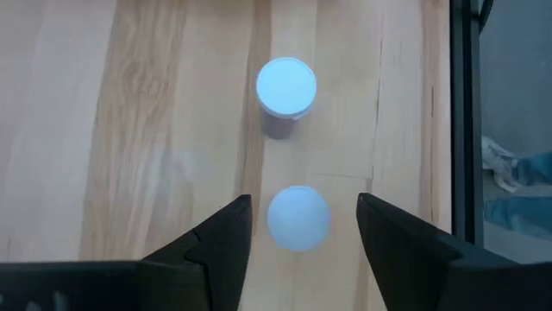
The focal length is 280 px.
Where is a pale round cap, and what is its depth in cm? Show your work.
Position in the image: (299, 215)
Edges: (299, 186), (299, 250)
Size in pixels = 250 - 186 = 64 px
Actual size ≈ 2.5 cm
Distance from the camera = focal length · actual size / size in pixels = 280 · 2.5 / 64 = 10.9 cm
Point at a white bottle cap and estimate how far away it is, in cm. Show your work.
Position in the image: (286, 79)
Edges: (256, 88), (316, 88)
Size in pixels = 316 - 256 = 60 px
Actual size ≈ 2.6 cm
Distance from the camera = focal length · actual size / size in pixels = 280 · 2.6 / 60 = 12.1 cm
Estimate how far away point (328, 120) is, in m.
0.18
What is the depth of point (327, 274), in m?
0.17
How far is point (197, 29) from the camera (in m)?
0.18
